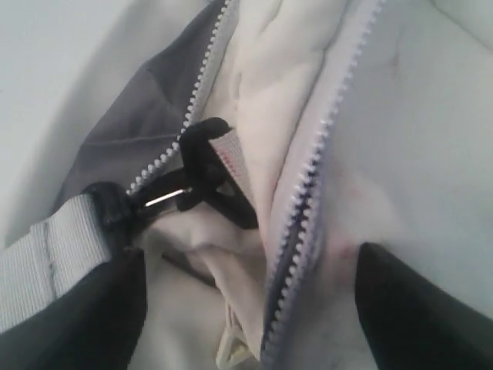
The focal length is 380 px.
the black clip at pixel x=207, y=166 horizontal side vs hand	Left.
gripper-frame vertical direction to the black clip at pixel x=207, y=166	Up.
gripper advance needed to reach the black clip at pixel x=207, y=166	2.3 centimeters.
